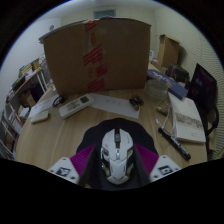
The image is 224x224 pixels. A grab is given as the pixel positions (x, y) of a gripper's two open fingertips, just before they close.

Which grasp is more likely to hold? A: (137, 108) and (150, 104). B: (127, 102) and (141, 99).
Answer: B

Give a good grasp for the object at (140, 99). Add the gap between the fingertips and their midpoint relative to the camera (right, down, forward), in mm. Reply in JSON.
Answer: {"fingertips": [[128, 104], [143, 100]], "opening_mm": 67, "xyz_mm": [89, -33, 311]}

